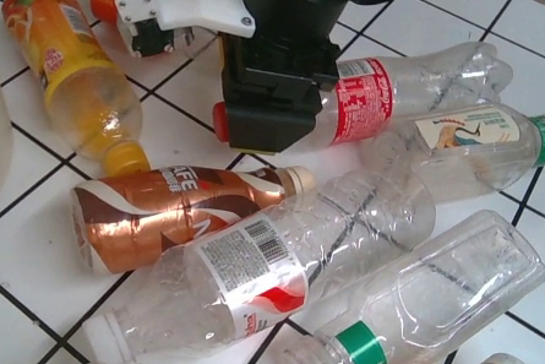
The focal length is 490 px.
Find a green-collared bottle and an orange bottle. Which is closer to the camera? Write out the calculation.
Green-collared bottle: pixel (424, 307), depth ≈ 26.8 cm
Orange bottle: pixel (69, 61), depth ≈ 34.1 cm
Depths: 26.8 < 34.1
Closer to the camera: green-collared bottle
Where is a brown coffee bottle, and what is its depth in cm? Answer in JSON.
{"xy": [179, 208], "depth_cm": 29.0}
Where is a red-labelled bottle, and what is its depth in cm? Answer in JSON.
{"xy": [401, 92], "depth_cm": 36.4}
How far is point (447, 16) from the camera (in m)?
0.507
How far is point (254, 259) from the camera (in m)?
0.267
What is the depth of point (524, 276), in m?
0.279
